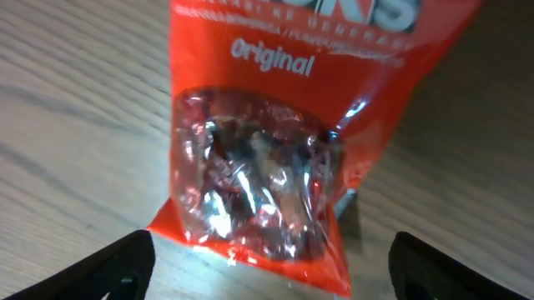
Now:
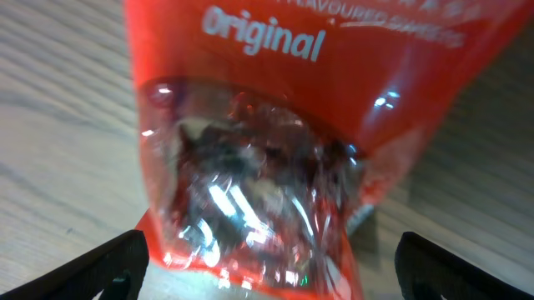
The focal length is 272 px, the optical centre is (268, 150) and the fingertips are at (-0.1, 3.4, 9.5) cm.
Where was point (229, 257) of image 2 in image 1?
[239, 231]
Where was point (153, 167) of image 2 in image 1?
[182, 157]
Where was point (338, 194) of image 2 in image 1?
[326, 174]
